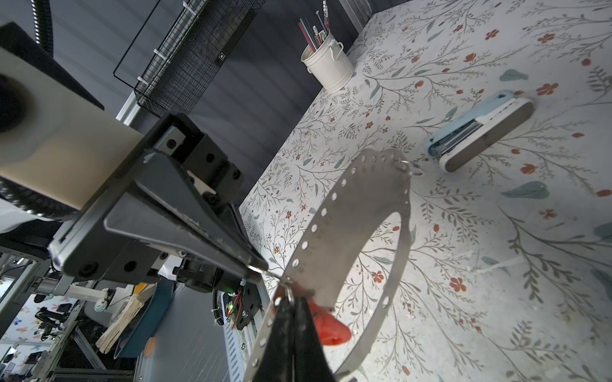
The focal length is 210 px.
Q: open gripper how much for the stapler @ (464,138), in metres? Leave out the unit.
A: 0.047
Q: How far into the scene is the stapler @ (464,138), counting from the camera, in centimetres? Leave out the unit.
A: 26.3
